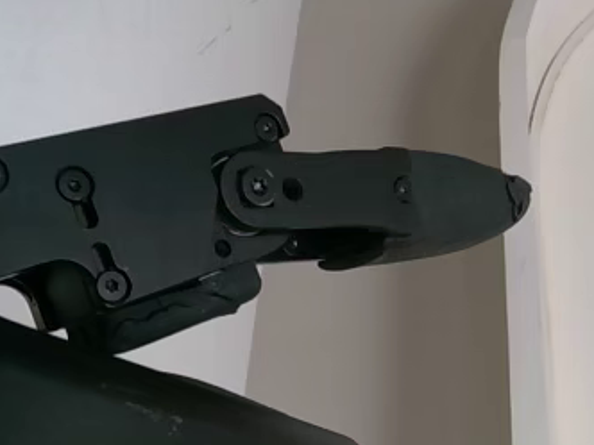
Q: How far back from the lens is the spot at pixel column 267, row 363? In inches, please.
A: 32.1 inches.
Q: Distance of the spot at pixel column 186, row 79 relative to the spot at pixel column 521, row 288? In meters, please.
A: 0.371 meters.
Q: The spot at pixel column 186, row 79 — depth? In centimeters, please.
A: 66.3 centimeters.
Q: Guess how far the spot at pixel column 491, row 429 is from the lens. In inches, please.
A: 27.4 inches.
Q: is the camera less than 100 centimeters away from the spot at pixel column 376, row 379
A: Yes.
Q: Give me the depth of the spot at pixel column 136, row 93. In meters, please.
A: 0.568 meters.
